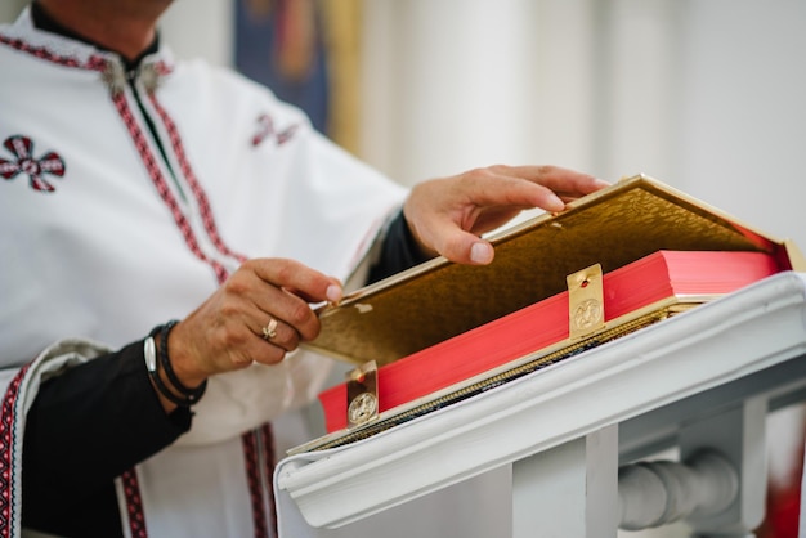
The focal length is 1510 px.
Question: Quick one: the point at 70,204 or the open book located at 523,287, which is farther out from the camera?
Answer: The point at 70,204

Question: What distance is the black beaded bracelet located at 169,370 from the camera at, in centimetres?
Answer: Approx. 134.3 centimetres

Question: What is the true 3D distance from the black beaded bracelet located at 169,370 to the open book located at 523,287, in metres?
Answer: Approx. 0.339 metres

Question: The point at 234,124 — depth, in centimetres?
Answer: Approx. 182.0 centimetres

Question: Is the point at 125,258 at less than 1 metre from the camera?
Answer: No

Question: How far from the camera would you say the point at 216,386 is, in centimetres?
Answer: Approx. 147.1 centimetres

